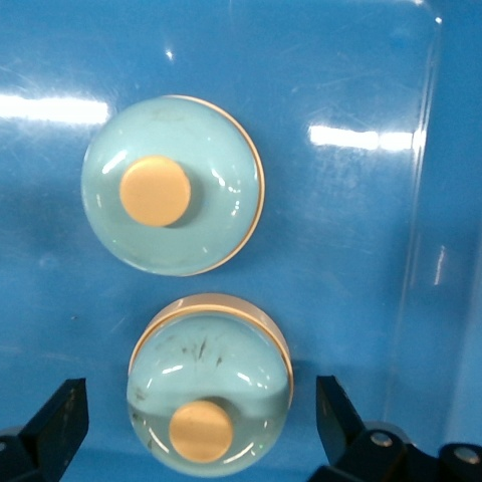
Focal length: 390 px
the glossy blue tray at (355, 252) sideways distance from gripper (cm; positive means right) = +6.0
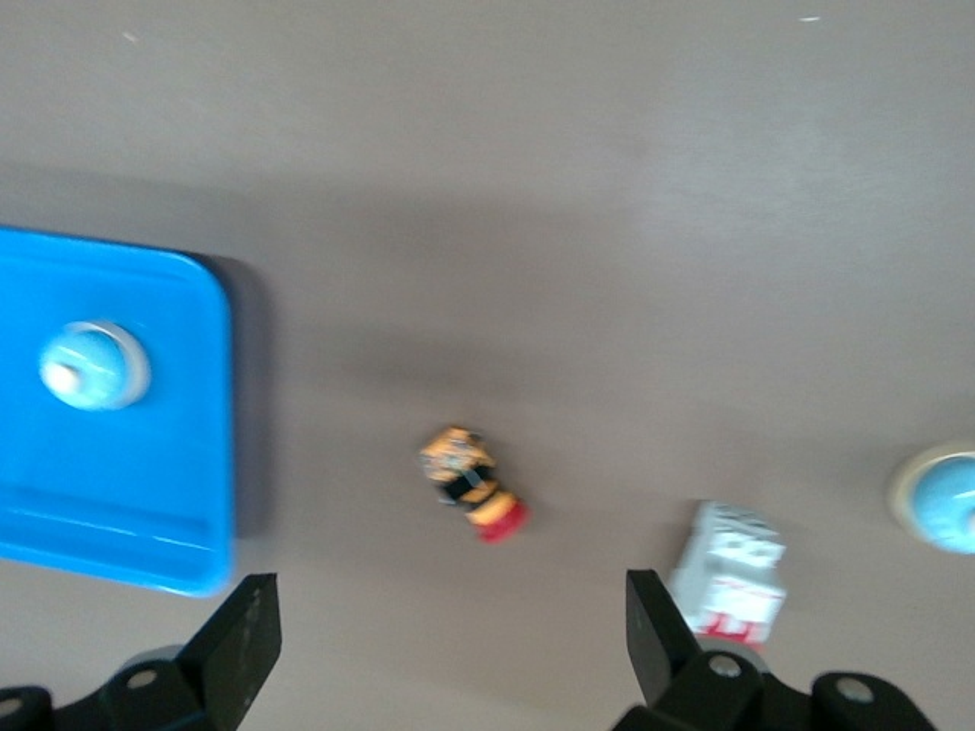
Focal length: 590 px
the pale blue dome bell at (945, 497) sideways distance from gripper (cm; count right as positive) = +27.8
